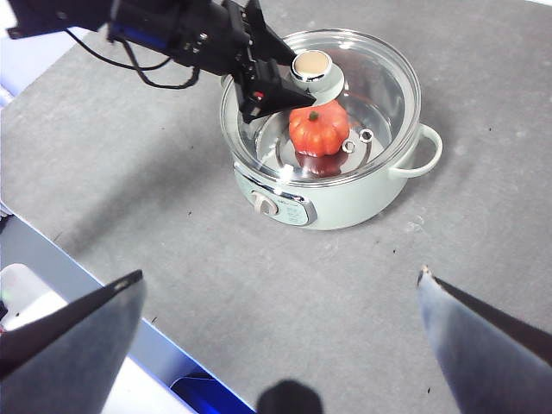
the lid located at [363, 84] distance from fingertips (centimetres) = 44.8
left or right from the fingertips to the shiny pot bowl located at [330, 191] = right
the orange pumpkin located at [319, 128] lateral offset from the fingertips (centimetres) = 4.6 right
